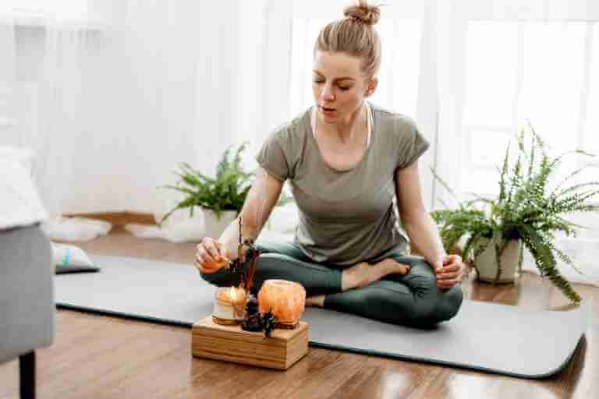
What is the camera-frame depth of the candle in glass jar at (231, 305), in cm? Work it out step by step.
Edges: (229, 286), (229, 325)
Real size across the view ≈ 8.8 cm
Apparent size = 325 − 286 = 39 px
Focal length ≈ 910 px
Depth = focal length × real size / apparent size = 910 × 8.8 / 39 = 205.3 cm
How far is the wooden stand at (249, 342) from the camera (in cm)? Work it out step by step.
Edges: (190, 340), (308, 346)
Real size across the view ≈ 27.0 cm
Apparent size = √((308 − 190)² + (346 − 340)²) = 118 px
Depth = focal length × real size / apparent size = 910 × 27.0 / 118 = 208.2 cm
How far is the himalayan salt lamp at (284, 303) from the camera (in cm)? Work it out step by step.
Edges: (257, 298), (305, 298)
Real size across the view ≈ 11.2 cm
Apparent size = 305 − 257 = 48 px
Depth = focal length × real size / apparent size = 910 × 11.2 / 48 = 212.3 cm
